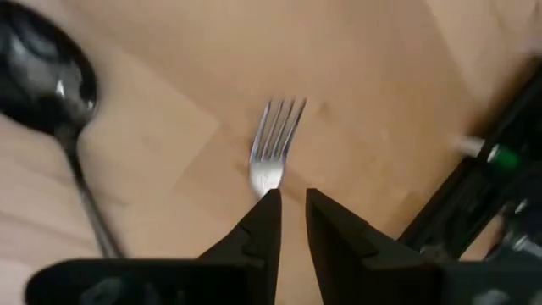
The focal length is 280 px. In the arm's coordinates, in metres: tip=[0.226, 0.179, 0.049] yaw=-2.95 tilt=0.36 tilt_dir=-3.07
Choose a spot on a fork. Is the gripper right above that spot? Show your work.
Fork: at (273, 148)
Spot straight below the gripper: (246, 138)
Offset right in the image ≈ 0.018 m
Offset up in the image ≈ -0.010 m
Image right, in the arm's axes = (cos(yaw), sin(yaw)) = (cos(-2.95), sin(-2.95)) = (-0.982, -0.190)
Image up, in the arm's axes = (-sin(yaw), cos(yaw)) = (0.190, -0.982)
Move = offset right × image right + offset up × image up = 0.018 × (-0.982, -0.190) + (-0.010) × (0.190, -0.982) = (-0.020, 0.006) m
Goal = tip + move = (0.226, 0.179) + (-0.020, 0.006) = (0.206, 0.185) m
Distance to move = √((-0.020)² + 0.006²) = 0.021 m
Lined up (within 0.02 m)? 0.021 ≥ 0.02, so no
